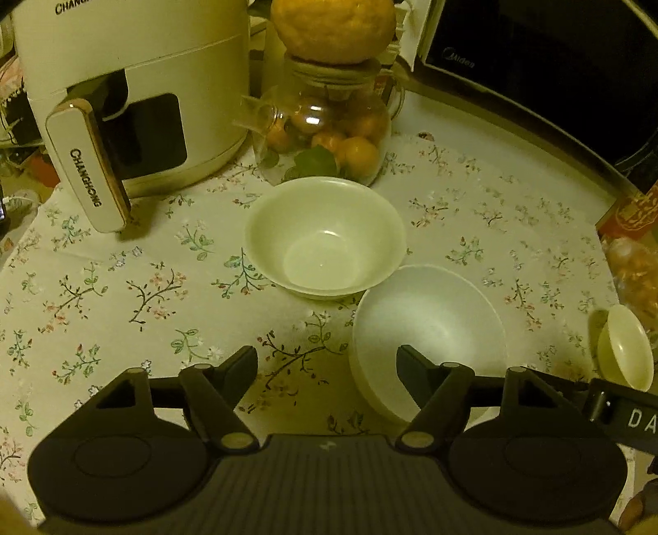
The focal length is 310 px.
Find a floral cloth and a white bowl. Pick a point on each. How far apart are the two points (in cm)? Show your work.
Floral cloth: pixel (163, 296), depth ≈ 21.7 cm
White bowl: pixel (325, 238), depth ≈ 26.7 cm
Gap in the image plane ≈ 13.7 cm
Depth gap = 26.7 - 21.7 = 5.0 cm
Distance = √(gap in the image plane² + depth gap²) = √(13.7² + 5.0²) = 14.6 cm
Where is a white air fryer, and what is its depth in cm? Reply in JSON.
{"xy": [135, 88], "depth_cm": 16.7}
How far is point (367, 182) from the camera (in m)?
0.303
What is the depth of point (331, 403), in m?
0.198
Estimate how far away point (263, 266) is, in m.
0.207
